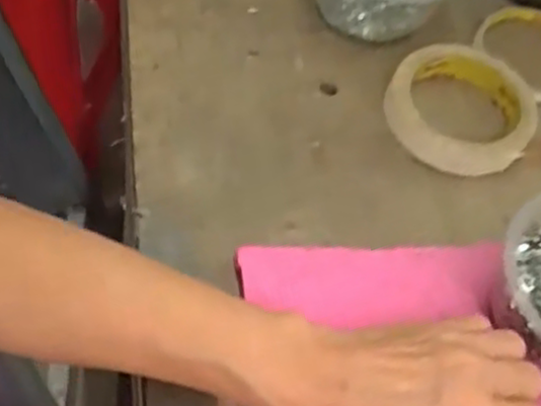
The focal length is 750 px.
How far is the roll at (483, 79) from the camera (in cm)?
51.3
